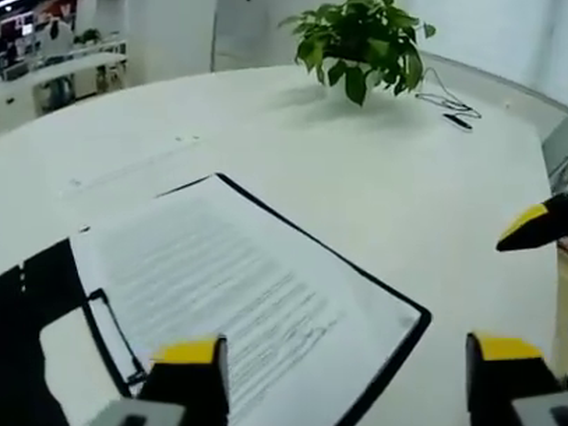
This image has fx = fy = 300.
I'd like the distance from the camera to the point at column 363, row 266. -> ~10.9 inches.
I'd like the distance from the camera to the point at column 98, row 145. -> ~18.7 inches.
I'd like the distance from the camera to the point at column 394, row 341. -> ~7.7 inches.
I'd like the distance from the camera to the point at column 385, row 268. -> ~10.8 inches.
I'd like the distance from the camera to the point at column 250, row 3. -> ~103.6 inches.
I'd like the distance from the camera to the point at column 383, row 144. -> ~21.4 inches.
